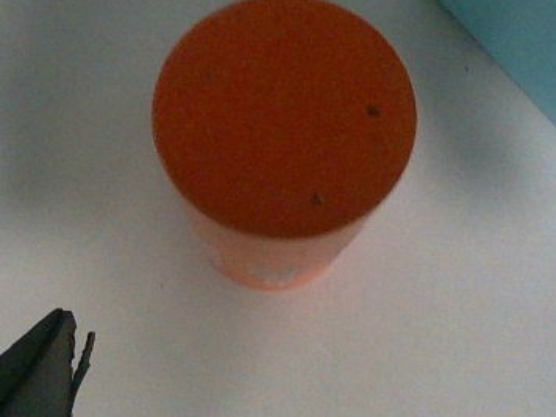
TCP to the orange cylinder, side/vertical/depth components? Measure in m. Format: JSON Count left and up and forward as positive.
Answer: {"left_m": 0.002, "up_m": 0.028, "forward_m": 0.020}
